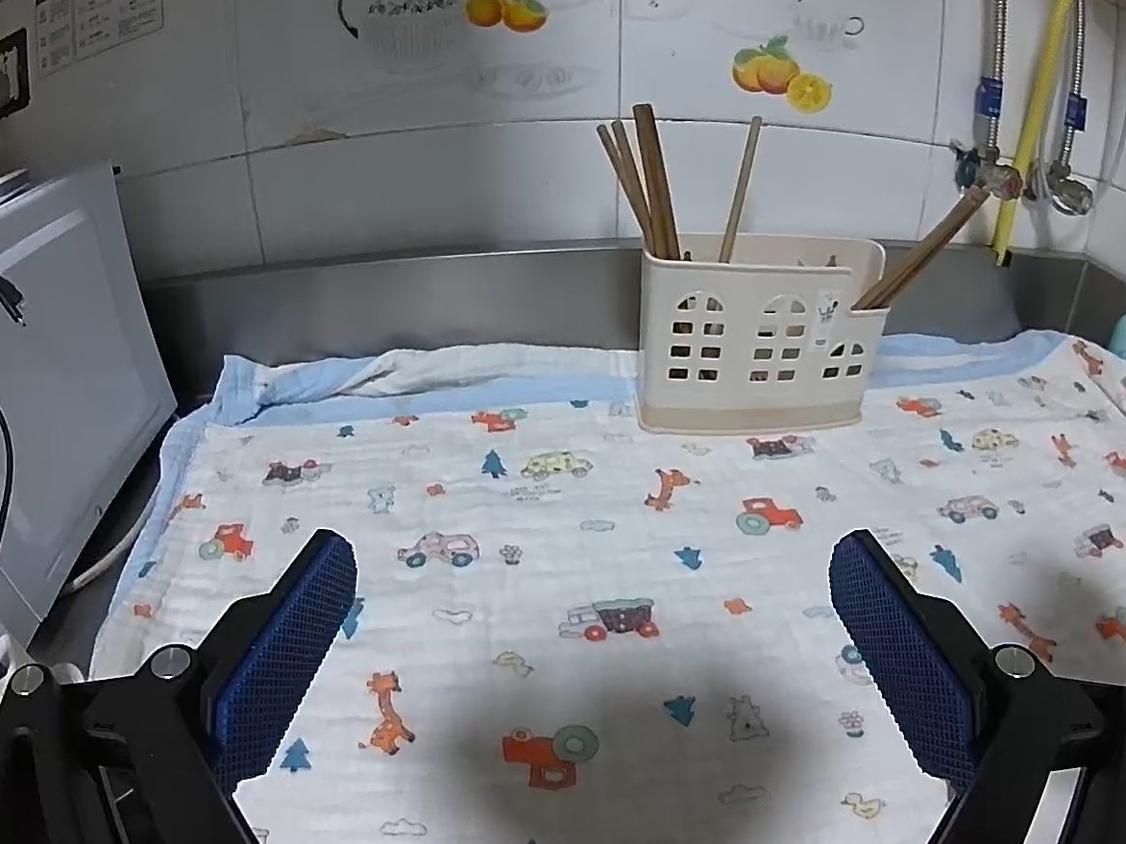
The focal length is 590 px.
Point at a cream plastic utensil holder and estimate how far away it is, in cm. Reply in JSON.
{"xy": [754, 343], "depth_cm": 42.0}
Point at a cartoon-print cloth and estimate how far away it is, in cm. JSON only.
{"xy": [594, 733], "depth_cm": 24.7}
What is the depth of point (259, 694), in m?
0.067
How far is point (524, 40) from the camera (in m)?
0.428
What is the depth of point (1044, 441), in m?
0.427
